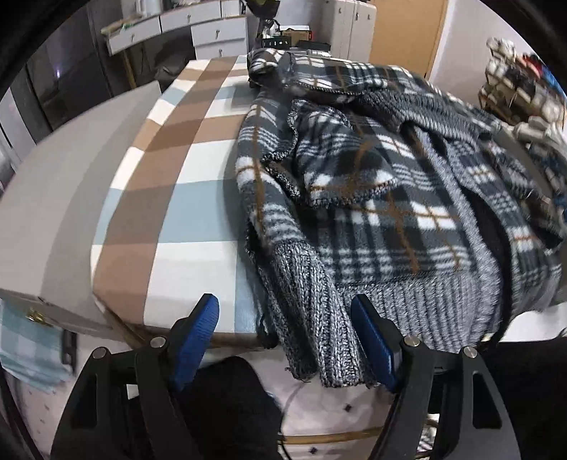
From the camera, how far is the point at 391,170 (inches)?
Its depth is about 5.3 in.
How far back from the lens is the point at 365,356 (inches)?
Looks like 3.2 in.
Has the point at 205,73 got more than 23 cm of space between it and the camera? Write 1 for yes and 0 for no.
1
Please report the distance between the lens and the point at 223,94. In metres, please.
I'd say 0.299 m.
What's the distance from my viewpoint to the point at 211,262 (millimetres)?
It's 146 mm away.
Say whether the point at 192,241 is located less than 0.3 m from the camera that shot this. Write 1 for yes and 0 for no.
1
